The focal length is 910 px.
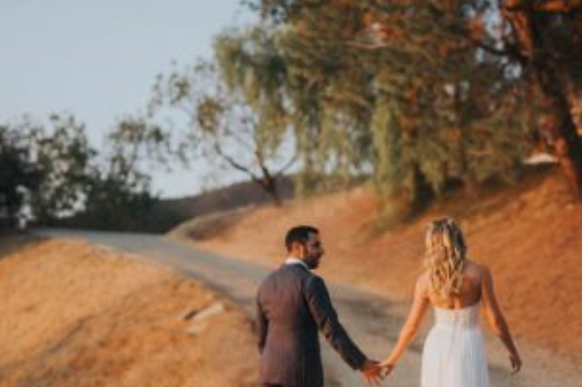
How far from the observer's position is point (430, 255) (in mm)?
6433

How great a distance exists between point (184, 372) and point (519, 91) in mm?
10195

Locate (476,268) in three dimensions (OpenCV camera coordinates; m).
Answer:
(1.33, 0.54, 6.50)

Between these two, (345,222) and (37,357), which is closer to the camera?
(37,357)

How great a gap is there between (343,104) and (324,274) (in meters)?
5.40

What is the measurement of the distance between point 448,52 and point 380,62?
1533 mm

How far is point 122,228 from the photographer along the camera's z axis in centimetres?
5149

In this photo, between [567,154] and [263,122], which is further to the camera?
[263,122]

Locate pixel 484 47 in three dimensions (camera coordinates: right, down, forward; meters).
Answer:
(4.45, -3.36, 20.85)

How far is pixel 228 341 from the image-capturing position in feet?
60.1

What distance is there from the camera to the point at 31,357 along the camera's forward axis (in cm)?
2568

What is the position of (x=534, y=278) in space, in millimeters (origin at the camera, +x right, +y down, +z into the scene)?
(5424, 1887, 20141)

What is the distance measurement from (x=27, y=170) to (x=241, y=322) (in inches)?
1182

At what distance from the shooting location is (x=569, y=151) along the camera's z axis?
2289cm

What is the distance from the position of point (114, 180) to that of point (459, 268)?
47926mm

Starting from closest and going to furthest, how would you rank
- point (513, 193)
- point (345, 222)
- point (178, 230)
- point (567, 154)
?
point (567, 154), point (513, 193), point (345, 222), point (178, 230)

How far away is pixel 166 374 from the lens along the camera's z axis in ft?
60.3

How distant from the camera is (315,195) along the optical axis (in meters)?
36.2

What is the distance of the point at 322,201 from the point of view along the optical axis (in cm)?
4116

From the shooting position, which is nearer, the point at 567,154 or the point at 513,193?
the point at 567,154

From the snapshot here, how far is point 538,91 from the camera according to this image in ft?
69.5

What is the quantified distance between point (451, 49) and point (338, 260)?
38.0ft

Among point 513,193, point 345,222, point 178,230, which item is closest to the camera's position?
point 513,193
